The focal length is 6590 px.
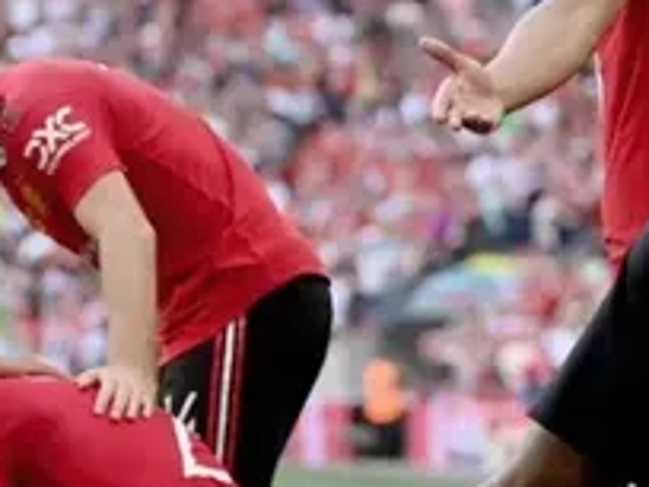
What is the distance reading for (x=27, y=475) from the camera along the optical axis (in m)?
13.9

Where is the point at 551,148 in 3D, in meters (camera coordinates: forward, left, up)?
(67.19, -2.32, 0.97)

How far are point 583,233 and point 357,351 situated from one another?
17.9 ft

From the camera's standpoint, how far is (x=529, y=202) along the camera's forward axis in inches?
2611

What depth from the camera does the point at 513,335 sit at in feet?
193

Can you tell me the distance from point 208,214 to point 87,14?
5818cm

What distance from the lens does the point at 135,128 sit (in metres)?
15.2

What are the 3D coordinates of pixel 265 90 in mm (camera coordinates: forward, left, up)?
(70808, 632, 1640)

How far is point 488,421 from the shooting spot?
2202 inches

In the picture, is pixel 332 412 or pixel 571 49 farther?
pixel 332 412

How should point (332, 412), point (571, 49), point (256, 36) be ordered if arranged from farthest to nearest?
point (256, 36) → point (332, 412) → point (571, 49)

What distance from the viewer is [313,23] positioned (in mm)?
73243

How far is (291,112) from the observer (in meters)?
70.3

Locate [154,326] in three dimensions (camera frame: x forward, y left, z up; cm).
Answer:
(1401, 36, -18)

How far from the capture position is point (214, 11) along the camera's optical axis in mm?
73617

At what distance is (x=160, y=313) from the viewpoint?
15.7 metres

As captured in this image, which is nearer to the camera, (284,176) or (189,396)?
(189,396)

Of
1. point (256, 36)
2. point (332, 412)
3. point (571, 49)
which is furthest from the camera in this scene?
point (256, 36)

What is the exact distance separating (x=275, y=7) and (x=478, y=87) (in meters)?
61.8

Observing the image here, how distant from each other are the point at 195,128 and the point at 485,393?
42453 millimetres

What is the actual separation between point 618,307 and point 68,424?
176cm

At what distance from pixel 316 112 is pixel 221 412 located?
55.1 meters

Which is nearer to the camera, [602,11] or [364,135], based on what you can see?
[602,11]
